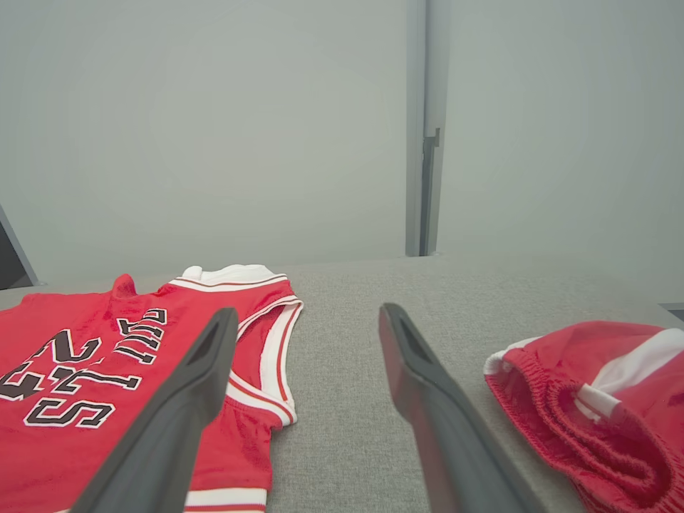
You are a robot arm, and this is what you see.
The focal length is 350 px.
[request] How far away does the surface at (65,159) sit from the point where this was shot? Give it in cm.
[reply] 63.9
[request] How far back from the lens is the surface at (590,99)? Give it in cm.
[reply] 64.9
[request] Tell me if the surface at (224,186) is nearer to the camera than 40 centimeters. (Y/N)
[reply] N
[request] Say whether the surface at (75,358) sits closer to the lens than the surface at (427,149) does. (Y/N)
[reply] Y
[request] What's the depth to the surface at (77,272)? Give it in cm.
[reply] 75.6
